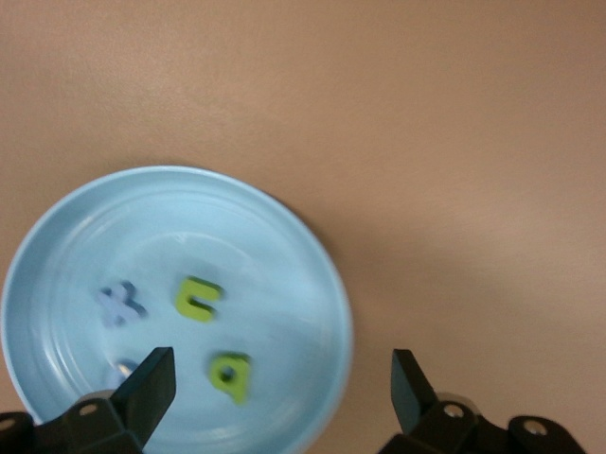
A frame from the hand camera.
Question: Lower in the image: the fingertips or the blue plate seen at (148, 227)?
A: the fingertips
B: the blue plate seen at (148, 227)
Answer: A

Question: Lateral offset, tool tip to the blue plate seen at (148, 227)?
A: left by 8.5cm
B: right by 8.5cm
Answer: A

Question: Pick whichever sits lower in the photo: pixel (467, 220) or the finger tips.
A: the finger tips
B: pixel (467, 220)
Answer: A

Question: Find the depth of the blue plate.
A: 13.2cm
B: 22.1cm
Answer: B

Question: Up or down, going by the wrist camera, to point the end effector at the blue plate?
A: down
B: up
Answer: B

